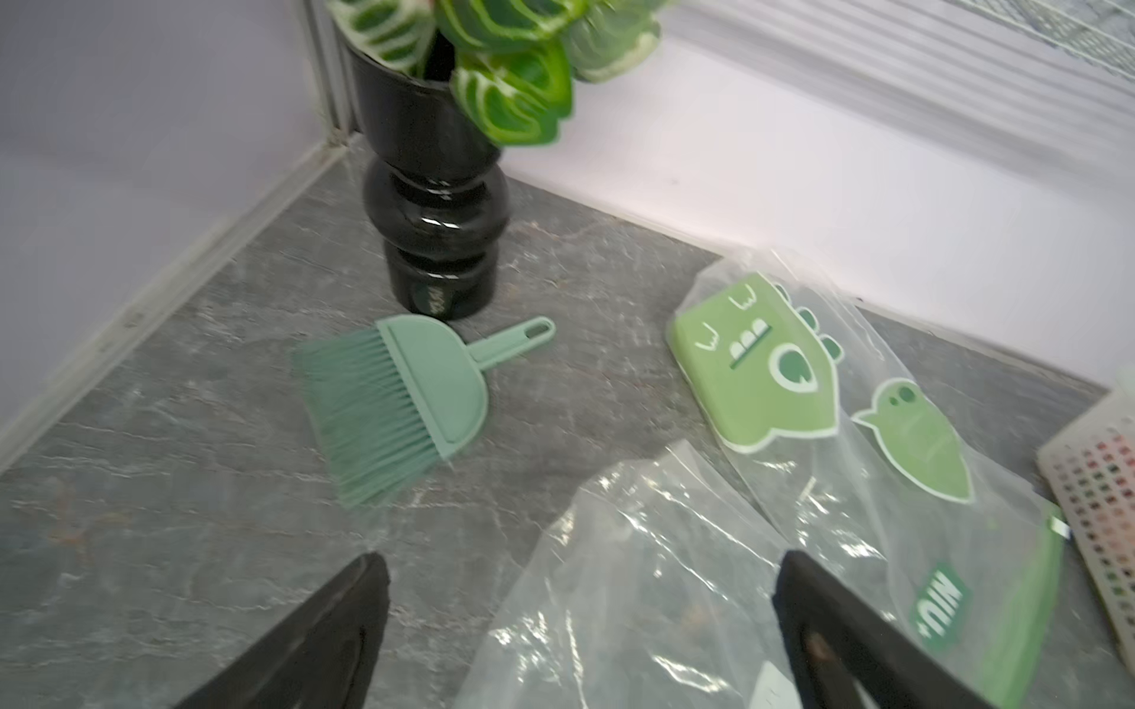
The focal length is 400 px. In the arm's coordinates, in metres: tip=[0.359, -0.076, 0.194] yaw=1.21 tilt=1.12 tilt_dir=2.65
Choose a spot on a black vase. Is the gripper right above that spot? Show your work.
Black vase: pixel (435, 190)
Spot straight below the gripper: (495, 628)
Gap right in the image ≈ -0.075 m
Gap up in the image ≈ 0.220 m
Image right, in the arm's axes = (cos(yaw), sin(yaw)) = (cos(1.21), sin(1.21)) = (0.353, 0.936)
Image up, in the arm's axes = (-sin(yaw), cos(yaw)) = (-0.936, 0.353)
Move = gap right · image right + gap up · image up = -0.075 · (0.353, 0.936) + 0.220 · (-0.936, 0.353) = (-0.232, 0.007) m
Target = tip + move = (0.359, -0.076) + (-0.232, 0.007) = (0.127, -0.069) m
Distance to move = √((-0.232)² + 0.007²) = 0.232 m
Lined up (within 0.02 m)? 0.232 ≥ 0.02, so no
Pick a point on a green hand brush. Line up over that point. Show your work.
Green hand brush: pixel (396, 392)
Spot straight below the gripper: (495, 628)
Gap right in the image ≈ -0.089 m
Gap up in the image ≈ 0.136 m
Image right, in the arm's axes = (cos(yaw), sin(yaw)) = (cos(1.21), sin(1.21)) = (0.353, 0.936)
Image up, in the arm's axes = (-sin(yaw), cos(yaw)) = (-0.936, 0.353)
Move = gap right · image right + gap up · image up = -0.089 · (0.353, 0.936) + 0.136 · (-0.936, 0.353) = (-0.159, -0.035) m
Target = tip + move = (0.359, -0.076) + (-0.159, -0.035) = (0.200, -0.111) m
Distance to move = √((-0.159)² + (-0.035)²) = 0.163 m
Lined up before the move (within 0.02 m)? 0.163 ≥ 0.02, so no
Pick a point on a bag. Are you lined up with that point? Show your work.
Bag: pixel (924, 525)
Spot straight below the gripper: (495, 628)
Gap right in the image ≈ 0.357 m
Gap up in the image ≈ 0.073 m
Image right, in the arm's axes = (cos(yaw), sin(yaw)) = (cos(1.21), sin(1.21)) = (0.353, 0.936)
Image up, in the arm's axes = (-sin(yaw), cos(yaw)) = (-0.936, 0.353)
Move = gap right · image right + gap up · image up = 0.357 · (0.353, 0.936) + 0.073 · (-0.936, 0.353) = (0.058, 0.360) m
Target = tip + move = (0.359, -0.076) + (0.058, 0.360) = (0.417, 0.284) m
Distance to move = √(0.058² + 0.360²) = 0.365 m
Lined up (within 0.02 m)? 0.365 ≥ 0.02, so no
